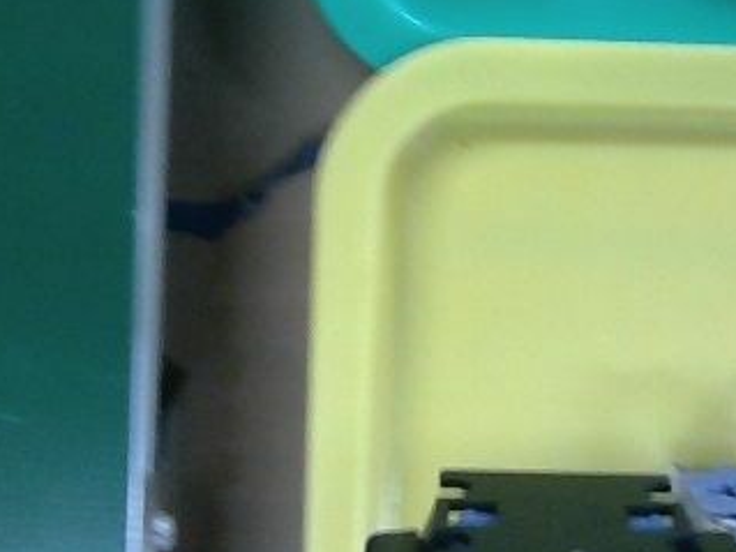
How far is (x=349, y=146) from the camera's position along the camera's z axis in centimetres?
23.3

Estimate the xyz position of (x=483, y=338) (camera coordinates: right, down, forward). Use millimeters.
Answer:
(30, 16, 280)

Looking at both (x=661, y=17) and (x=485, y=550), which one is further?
(x=661, y=17)

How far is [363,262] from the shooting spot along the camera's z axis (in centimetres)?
24.3

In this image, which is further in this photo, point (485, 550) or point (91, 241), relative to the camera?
point (91, 241)

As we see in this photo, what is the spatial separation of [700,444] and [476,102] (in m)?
0.127

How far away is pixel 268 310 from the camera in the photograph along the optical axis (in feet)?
0.908

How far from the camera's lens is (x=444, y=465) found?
292mm

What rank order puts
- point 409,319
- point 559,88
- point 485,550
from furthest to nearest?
point 409,319 > point 559,88 > point 485,550

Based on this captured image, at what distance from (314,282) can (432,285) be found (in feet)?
0.136

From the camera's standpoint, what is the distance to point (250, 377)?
0.283 m

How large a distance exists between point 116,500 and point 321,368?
5.8cm

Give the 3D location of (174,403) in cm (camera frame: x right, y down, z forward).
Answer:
(-4.9, 3.2, 28.4)

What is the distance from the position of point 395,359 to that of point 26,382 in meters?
0.101

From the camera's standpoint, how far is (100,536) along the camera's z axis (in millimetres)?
213

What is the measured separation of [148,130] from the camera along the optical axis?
7.53 inches

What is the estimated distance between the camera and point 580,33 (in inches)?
9.28

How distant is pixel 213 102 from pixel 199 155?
14mm

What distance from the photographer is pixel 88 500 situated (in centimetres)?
21.1

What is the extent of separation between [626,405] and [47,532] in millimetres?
152

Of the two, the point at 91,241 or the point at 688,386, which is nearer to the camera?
the point at 91,241

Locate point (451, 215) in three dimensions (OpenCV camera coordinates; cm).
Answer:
(2.1, -1.5, 26.8)

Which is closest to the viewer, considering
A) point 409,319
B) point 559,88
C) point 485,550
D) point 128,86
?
point 485,550
